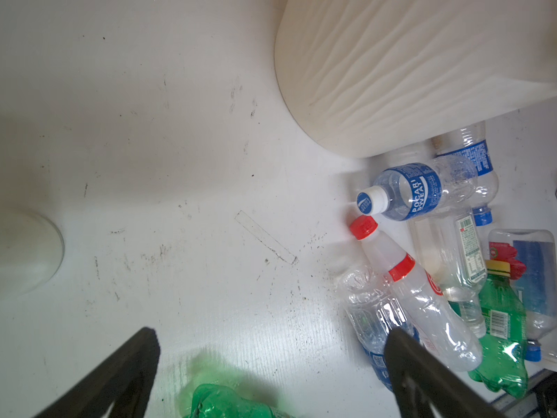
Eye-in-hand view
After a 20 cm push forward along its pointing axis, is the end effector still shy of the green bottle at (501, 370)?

No.

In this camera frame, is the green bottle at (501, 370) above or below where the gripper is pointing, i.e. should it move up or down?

In image space, the end effector points at the green bottle at (501, 370) after moving down.

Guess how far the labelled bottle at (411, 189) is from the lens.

The labelled bottle at (411, 189) has a depth from the camera of 26 cm.

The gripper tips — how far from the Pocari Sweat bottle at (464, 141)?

From the fingertips, the distance to the Pocari Sweat bottle at (464, 141) comes to 37 cm.

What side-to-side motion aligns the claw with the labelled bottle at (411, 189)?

Measured left/right from the fingertips, the labelled bottle at (411, 189) sits 16 cm to the right.

